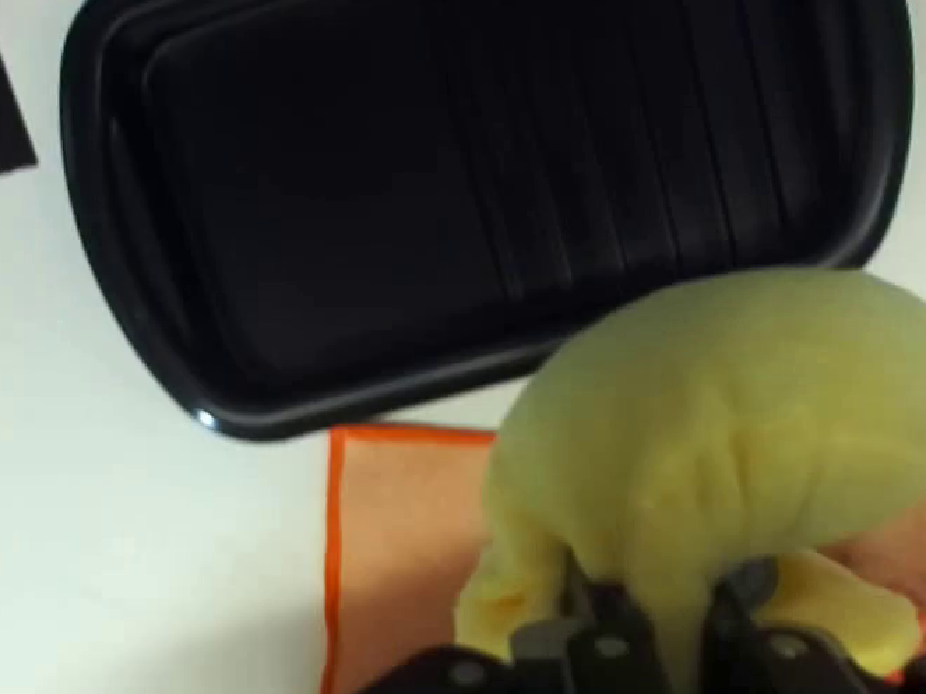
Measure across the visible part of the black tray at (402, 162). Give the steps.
Actual size ≈ 25.2 cm
Opposite edges: (73, 205), (893, 205)
Size in the image = 893 - 73 = 820 px
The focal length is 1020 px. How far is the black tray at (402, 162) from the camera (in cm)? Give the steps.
Distance = focal length · actual size / size in the image = 1020 · 25.2 / 820 = 31.3 cm
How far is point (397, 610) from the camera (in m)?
0.39
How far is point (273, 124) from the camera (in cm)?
34.1
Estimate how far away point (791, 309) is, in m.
0.15
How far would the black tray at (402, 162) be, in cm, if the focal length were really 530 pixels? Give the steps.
Distance = focal length · actual size / size in the image = 530 · 25.2 / 820 = 16.3 cm
